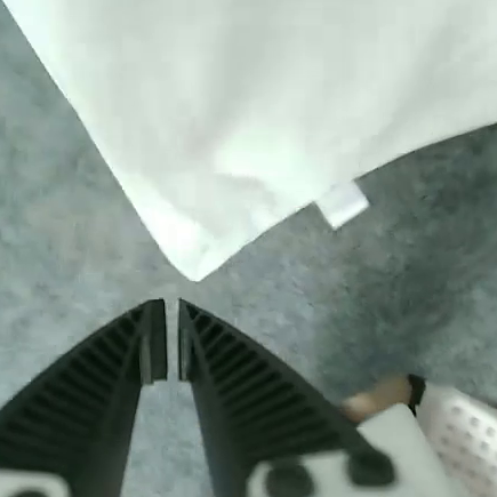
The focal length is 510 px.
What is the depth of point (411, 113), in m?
0.161
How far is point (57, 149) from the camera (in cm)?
18.1
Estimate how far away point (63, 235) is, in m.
0.195
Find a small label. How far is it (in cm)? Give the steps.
Pixel: (345, 203)
Endpoints: (324, 216), (360, 190)
Size in the image = sqrt((360 - 324)^2 + (216 - 190)^2) = 44 px
Physical size ≈ 1.6 cm
Distance = focal length * physical size / size in the image = 510 * 1.6 / 44 = 18.5 cm
